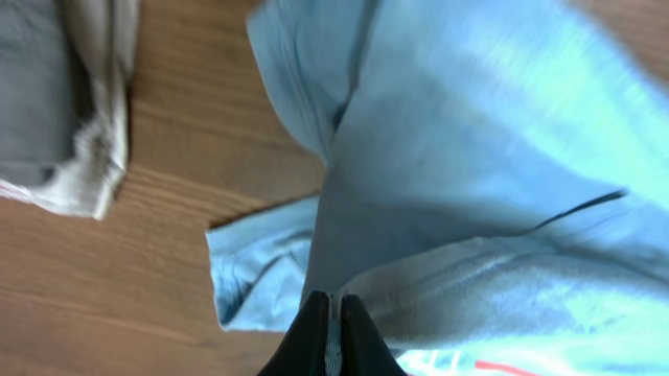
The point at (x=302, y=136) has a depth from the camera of 19 centimetres.
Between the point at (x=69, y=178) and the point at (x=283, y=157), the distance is 11 centimetres.
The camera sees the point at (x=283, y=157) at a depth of 20 centimetres.
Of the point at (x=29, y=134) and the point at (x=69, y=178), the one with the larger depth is the point at (x=69, y=178).
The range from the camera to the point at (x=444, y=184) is 18 centimetres.
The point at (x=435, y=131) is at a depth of 17 centimetres.
